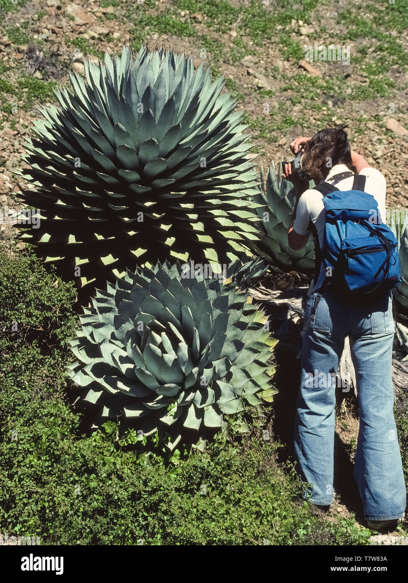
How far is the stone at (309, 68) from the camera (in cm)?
712.1
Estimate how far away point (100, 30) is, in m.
6.81
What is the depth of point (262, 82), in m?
6.81
